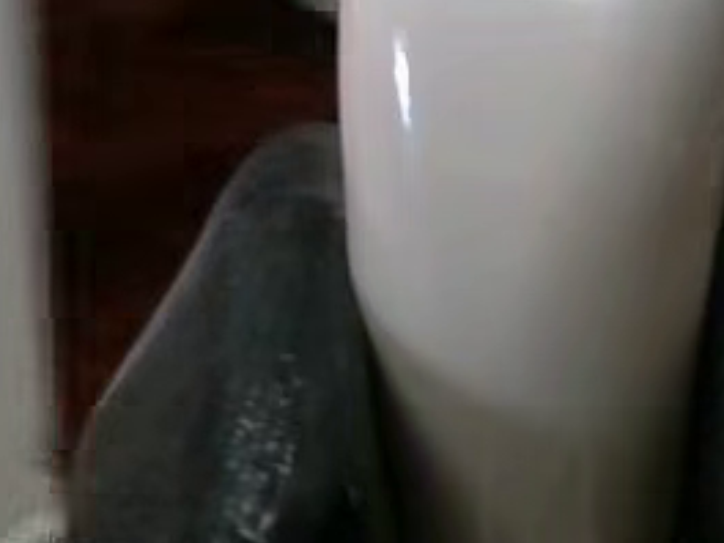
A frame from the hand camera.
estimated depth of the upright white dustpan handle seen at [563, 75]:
5.6 cm
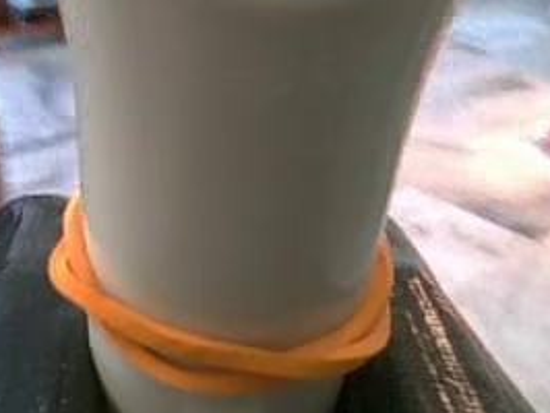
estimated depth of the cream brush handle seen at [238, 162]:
7.9 cm
